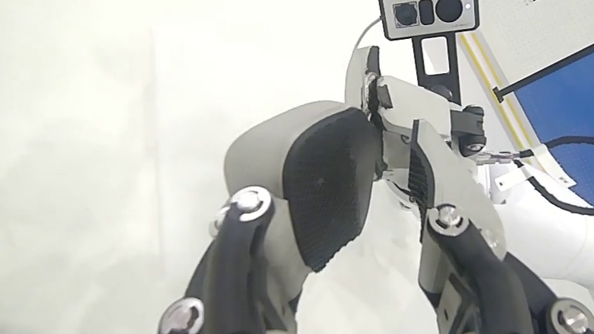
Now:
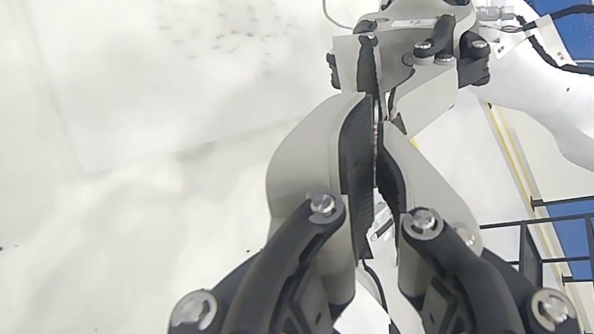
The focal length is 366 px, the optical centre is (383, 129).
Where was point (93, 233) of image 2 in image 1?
out of view
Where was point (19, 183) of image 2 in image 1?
[105, 282]
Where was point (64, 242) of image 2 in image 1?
out of view
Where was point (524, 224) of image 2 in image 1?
out of view
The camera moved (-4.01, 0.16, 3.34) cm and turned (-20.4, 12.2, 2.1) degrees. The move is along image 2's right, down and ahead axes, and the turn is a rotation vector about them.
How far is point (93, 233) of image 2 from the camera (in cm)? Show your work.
Same point in image 1: out of view, so can't triangulate
Estimated depth ≈ 18.3 cm
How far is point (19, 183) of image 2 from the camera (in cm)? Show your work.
Same point in image 1: (105, 282)
Lens distortion: too large to triangulate
Estimated depth ≈ 16.0 cm
